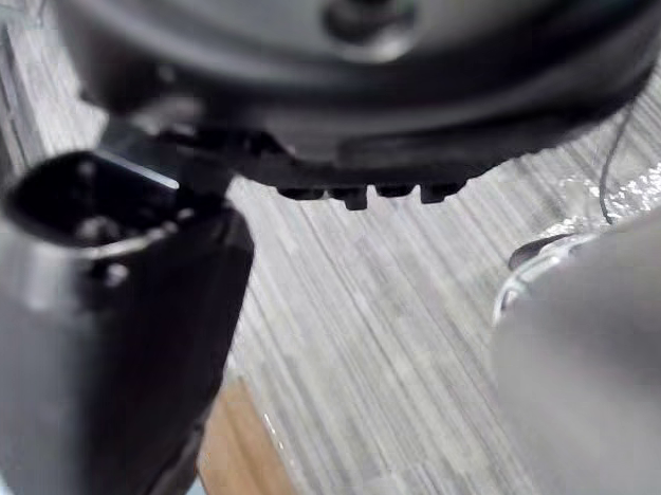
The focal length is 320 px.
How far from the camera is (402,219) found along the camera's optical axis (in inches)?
27.29

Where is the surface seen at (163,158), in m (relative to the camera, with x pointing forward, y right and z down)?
(0.059, -0.030, -0.016)

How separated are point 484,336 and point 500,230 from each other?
0.712 ft

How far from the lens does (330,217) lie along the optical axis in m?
0.79

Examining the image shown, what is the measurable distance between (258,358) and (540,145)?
41.72 inches

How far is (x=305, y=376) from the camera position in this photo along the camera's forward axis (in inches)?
36.09

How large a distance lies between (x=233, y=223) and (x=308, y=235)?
2.525 feet

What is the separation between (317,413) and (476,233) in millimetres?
666

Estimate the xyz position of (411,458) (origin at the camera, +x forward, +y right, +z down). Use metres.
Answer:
(0.760, 0.200, 0.514)

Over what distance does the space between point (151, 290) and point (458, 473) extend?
2.890 feet

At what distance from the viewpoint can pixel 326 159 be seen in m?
0.06

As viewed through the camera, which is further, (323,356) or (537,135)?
(323,356)

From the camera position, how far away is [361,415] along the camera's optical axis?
0.82 meters

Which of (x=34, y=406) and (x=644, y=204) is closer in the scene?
(x=34, y=406)

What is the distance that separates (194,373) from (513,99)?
8.1 centimetres

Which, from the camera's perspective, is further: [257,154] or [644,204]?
[644,204]

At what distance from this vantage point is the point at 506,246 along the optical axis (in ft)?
1.95

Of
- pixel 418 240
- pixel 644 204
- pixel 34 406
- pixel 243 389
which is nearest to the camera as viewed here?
pixel 34 406

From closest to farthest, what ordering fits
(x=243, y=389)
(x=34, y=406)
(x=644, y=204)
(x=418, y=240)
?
(x=34, y=406) < (x=644, y=204) < (x=418, y=240) < (x=243, y=389)

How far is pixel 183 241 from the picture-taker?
0.06 m

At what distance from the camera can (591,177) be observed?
51.1 cm

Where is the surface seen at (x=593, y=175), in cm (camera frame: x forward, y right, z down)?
(50.9, 42.7, -11.7)

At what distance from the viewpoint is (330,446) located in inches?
35.49
